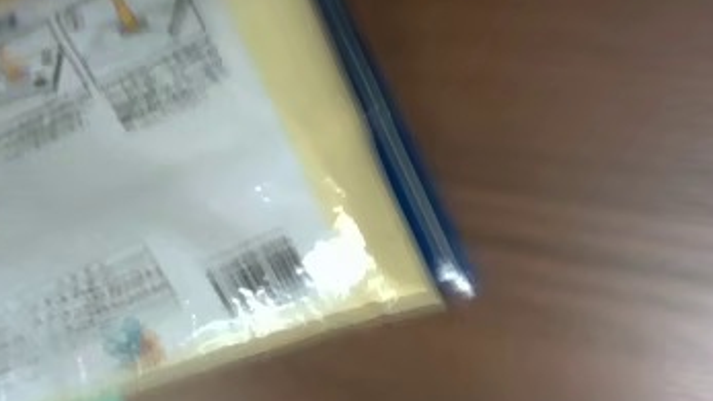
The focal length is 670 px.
The distance from the camera to the spot at pixel (660, 188) comes out to 184 mm.
The spot at pixel (173, 321) is at a depth of 182 mm.
Seen from the camera, the spot at pixel (3, 379) lies at a depth of 185 mm.
The spot at pixel (348, 241) appears at a camera distance of 177 mm.
